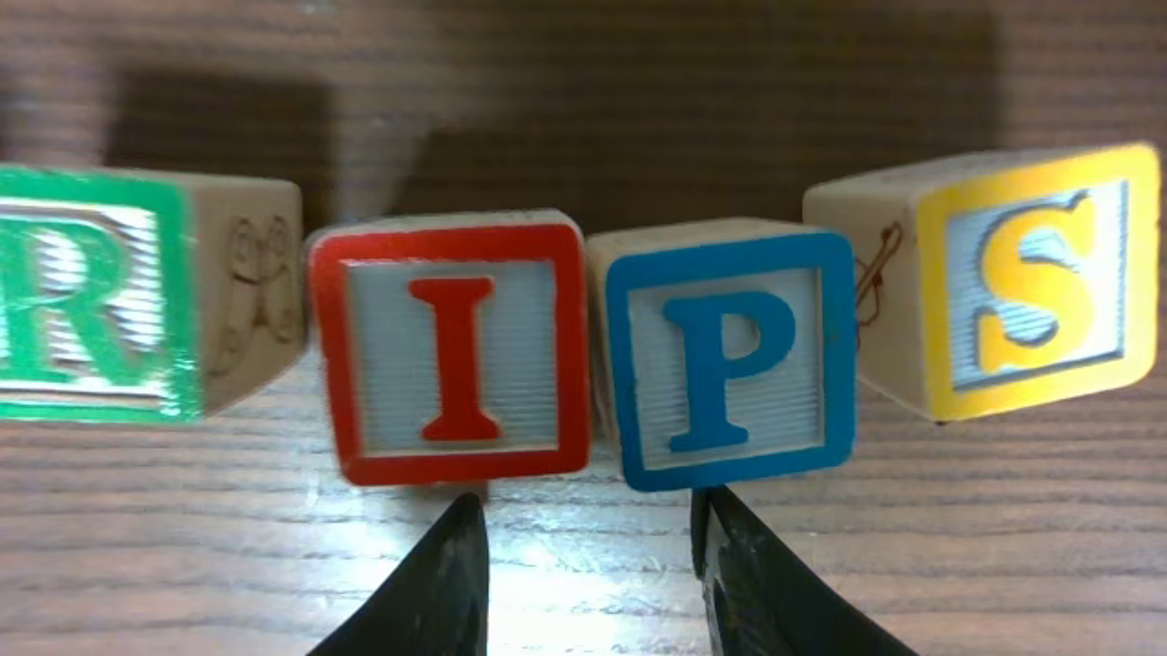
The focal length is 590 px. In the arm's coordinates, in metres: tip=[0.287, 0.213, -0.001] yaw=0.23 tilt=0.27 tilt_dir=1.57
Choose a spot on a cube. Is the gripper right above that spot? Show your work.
Cube: pixel (1007, 237)
Going straight down, the gripper lands at: (573, 511)
Error right in the picture ≈ 0.049 m
Error up in the picture ≈ 0.048 m
Picture right, in the arm's axes = (cos(yaw), sin(yaw)) = (cos(0.23), sin(0.23)) = (0.974, 0.228)
Picture up, in the arm's axes = (-sin(yaw), cos(yaw)) = (-0.228, 0.974)
Move = error right · picture right + error up · picture up = 0.049 · (0.974, 0.228) + 0.048 · (-0.228, 0.974) = (0.037, 0.058) m
Goal = tip + move = (0.287, 0.213) + (0.037, 0.058) = (0.324, 0.271) m
Distance to move = √(0.037² + 0.058²) = 0.069 m
Lined up (within 0.02 m)? 0.069 ≥ 0.02, so no
